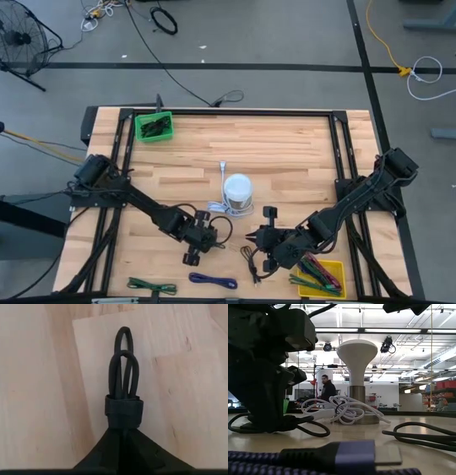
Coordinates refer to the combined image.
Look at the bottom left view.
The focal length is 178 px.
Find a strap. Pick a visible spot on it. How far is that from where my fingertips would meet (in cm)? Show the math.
Where the fingertips would meet: pixel (123, 435), depth: about 11.0 cm
Strap: pixel (123, 408), depth: about 9.9 cm
Forward = object depth - fingertip depth = 9.9 - 11.0 = -1.1 cm
Right of the fingertips: about -0.1 cm
Down from the fingertips: about -1.7 cm
Straight-line distance = sqrt(forward^2 + right^2 + down^2) = sqrt((-1.1)^2 + (-0.1)^2 + (-1.7)^2) = 2.0 cm
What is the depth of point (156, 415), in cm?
11.3
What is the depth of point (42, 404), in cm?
11.0
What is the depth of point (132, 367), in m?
0.107
